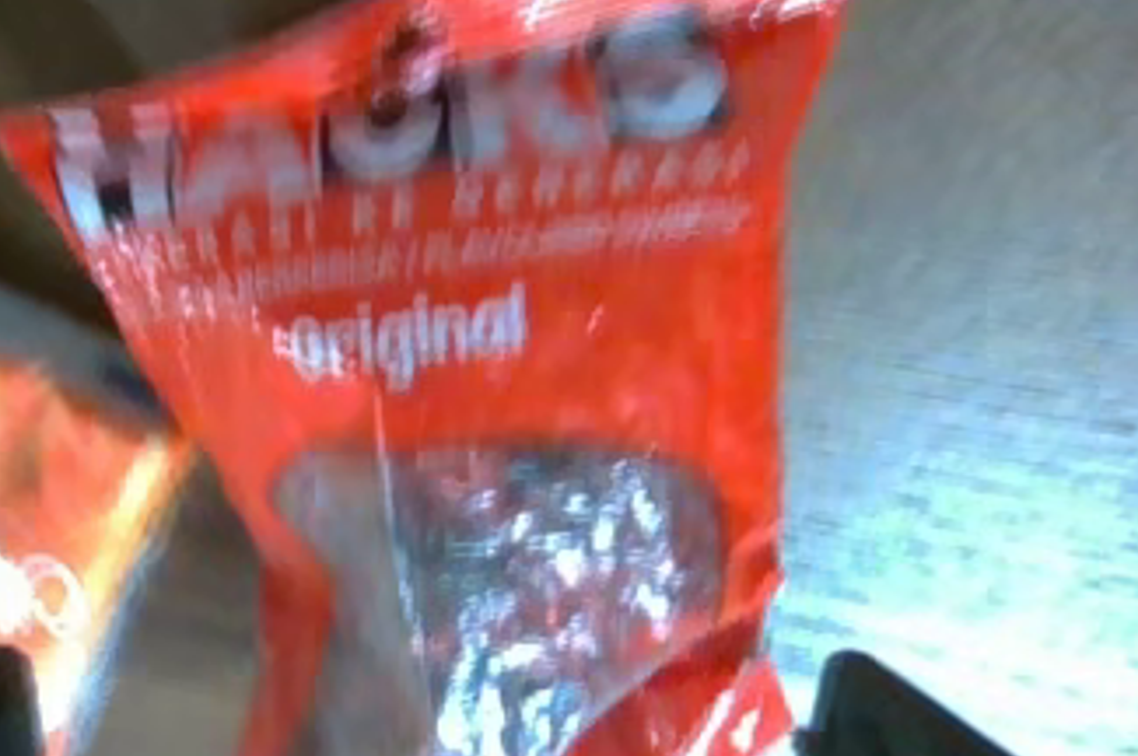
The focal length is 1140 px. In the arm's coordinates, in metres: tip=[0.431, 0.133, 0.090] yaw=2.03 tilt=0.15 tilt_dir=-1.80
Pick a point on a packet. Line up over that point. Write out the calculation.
Packet: at (421, 222)
Going straight down, the gripper lands at: (469, 430)
Offset right in the picture ≈ -0.007 m
Offset up in the picture ≈ 0.026 m
Picture right, in the arm's axes = (cos(yaw), sin(yaw)) = (cos(2.03), sin(2.03)) = (-0.443, 0.896)
Picture up, in the arm's axes = (-sin(yaw), cos(yaw)) = (-0.896, -0.443)
Move = offset right × picture right + offset up × picture up = -0.007 × (-0.443, 0.896) + 0.026 × (-0.896, -0.443) = (-0.020, -0.018) m
Goal = tip + move = (0.431, 0.133) + (-0.020, -0.018) = (0.411, 0.115) m
Length of the move = √((-0.020)² + (-0.018)²) = 0.027 m
Lined up to begin with (within 0.02 m)? 0.027 ≥ 0.02, so no
